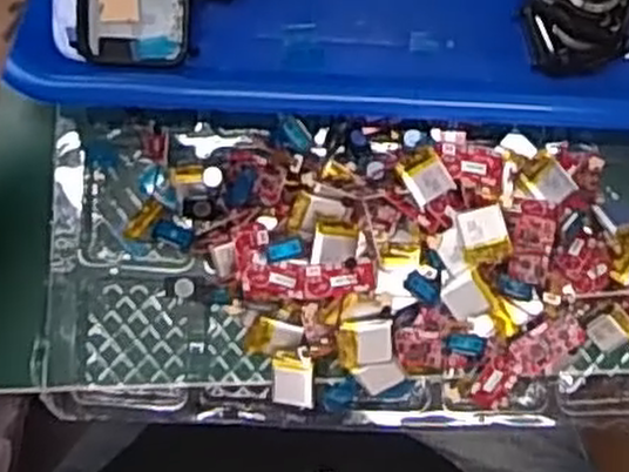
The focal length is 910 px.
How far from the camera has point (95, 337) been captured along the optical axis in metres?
0.381

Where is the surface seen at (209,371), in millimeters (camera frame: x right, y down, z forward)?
(-43, 56, 381)

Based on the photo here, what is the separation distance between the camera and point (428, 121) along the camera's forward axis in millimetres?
368

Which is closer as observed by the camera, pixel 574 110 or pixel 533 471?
pixel 574 110

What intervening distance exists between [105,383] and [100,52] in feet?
0.437

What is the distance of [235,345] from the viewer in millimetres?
382

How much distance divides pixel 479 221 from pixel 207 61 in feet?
0.410

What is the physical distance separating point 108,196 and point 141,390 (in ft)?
0.265

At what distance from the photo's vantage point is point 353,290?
35.0 centimetres

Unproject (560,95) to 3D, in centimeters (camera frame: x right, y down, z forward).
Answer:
(10.1, -5.8, 36.7)

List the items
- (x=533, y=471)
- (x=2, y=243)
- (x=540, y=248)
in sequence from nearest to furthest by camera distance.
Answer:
(x=540, y=248) → (x=2, y=243) → (x=533, y=471)

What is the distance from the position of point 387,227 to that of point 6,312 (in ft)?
0.524

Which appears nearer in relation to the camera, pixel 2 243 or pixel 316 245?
pixel 316 245

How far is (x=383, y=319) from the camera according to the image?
358 millimetres

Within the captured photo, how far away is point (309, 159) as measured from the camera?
35.8 centimetres

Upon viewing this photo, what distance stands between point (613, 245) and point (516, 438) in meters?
0.206

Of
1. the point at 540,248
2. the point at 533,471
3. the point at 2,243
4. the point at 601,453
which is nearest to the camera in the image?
the point at 540,248

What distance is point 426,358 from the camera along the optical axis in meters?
0.366

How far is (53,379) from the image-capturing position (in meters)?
0.369

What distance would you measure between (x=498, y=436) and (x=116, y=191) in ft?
0.924

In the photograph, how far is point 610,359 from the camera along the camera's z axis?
380 millimetres

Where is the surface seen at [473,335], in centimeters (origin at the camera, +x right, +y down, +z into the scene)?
(6.3, 3.9, 36.1)
